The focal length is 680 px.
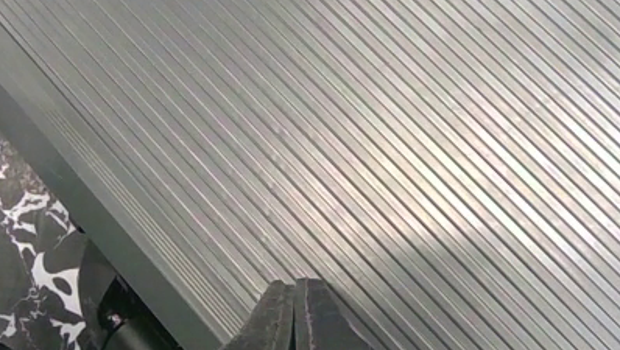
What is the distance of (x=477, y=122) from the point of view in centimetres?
15.2

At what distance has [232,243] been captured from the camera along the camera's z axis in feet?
0.519

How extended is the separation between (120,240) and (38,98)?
0.043 m

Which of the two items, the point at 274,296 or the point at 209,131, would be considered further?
the point at 209,131

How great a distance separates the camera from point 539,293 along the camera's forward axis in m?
0.144

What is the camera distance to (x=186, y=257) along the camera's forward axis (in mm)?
160

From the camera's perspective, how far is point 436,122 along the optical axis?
0.153 meters

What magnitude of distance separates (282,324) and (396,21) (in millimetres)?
80

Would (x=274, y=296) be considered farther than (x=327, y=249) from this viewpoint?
No

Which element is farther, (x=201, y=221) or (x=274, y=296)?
(x=201, y=221)

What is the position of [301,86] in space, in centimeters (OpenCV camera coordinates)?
(-0.2, -2.1, 16.0)

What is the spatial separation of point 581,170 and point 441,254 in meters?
0.035

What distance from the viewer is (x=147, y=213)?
0.534 feet

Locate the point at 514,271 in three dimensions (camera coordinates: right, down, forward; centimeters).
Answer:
(4.4, 2.1, 14.6)

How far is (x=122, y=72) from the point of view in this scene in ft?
0.554

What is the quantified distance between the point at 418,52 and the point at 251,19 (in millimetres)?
41

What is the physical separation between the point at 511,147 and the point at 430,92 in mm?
22

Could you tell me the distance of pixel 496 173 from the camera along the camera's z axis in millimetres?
150

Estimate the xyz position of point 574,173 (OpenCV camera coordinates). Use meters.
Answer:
(0.057, 0.000, 0.146)

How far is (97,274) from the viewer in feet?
0.837

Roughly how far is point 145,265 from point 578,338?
0.100 metres
